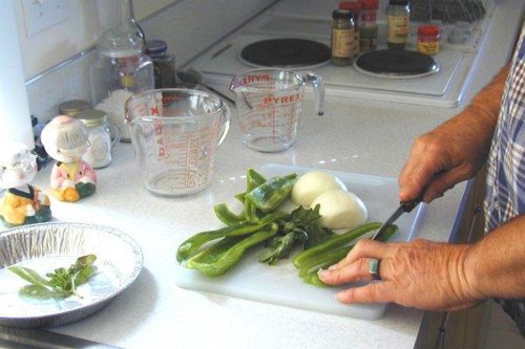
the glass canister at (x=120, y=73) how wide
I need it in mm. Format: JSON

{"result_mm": 104}

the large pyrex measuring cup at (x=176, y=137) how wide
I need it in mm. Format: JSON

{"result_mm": 155}

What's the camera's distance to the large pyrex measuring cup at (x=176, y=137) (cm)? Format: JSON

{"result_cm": 168.2}

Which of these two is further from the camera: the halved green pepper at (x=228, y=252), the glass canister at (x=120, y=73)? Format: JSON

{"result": "glass canister"}

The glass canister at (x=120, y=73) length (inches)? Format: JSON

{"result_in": 7.4}

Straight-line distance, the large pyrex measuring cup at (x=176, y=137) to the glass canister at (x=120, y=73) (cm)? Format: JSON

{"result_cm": 25.1}

